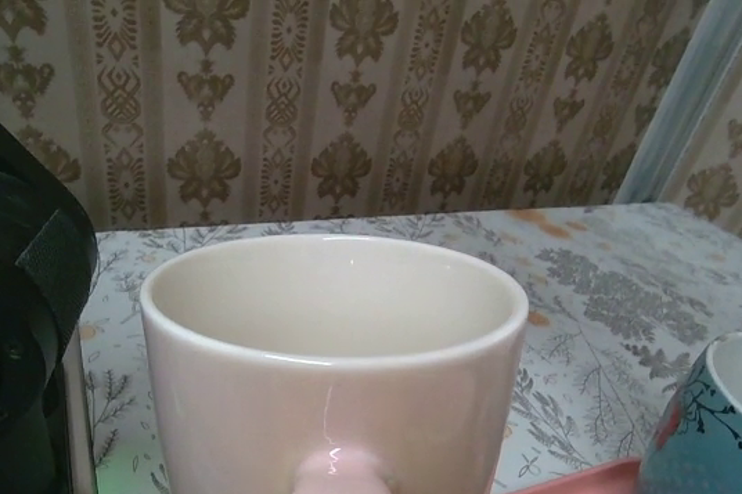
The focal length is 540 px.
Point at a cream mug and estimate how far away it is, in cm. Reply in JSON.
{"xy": [334, 371], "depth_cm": 7.9}
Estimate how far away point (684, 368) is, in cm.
38.5
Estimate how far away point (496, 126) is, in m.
0.607
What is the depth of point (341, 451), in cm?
8.5
